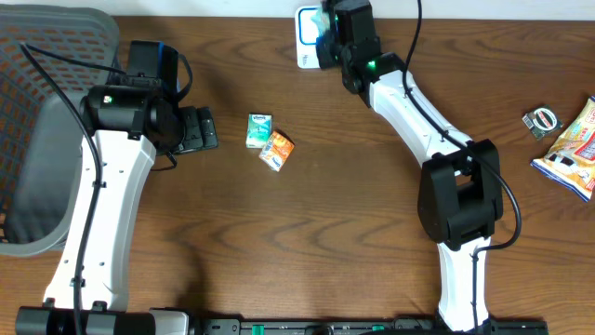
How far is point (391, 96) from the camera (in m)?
0.611
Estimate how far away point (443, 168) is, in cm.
51.0
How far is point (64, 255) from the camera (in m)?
0.406
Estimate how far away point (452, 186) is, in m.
0.516
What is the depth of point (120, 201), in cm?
42.6
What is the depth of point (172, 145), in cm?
60.5
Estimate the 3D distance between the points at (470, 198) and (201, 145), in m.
0.387
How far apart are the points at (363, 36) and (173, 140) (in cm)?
33.9
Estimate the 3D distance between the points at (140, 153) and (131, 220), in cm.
7.2
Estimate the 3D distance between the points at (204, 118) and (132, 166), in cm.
24.1
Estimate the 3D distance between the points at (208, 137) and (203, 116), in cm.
3.5
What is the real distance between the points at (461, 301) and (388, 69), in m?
0.363
